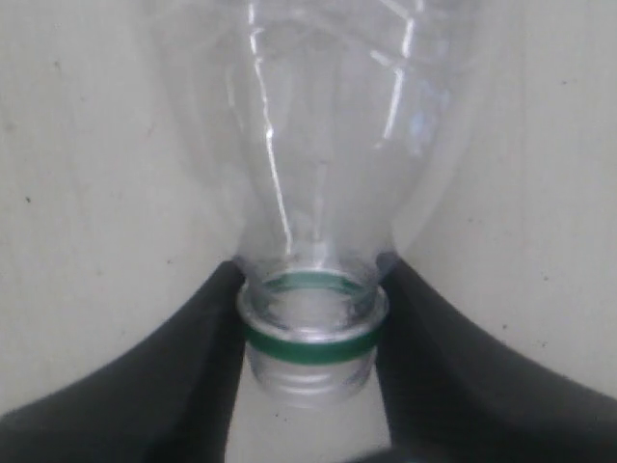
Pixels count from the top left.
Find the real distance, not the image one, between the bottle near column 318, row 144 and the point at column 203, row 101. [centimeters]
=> About 3.1 centimeters
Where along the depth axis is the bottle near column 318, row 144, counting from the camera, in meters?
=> About 0.116 meters
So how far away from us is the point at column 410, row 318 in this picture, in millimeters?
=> About 87 millimeters
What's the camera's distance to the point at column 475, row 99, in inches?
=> About 4.4 inches
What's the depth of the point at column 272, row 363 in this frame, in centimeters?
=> About 9.6 centimeters
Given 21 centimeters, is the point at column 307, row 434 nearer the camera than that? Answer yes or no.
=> Yes
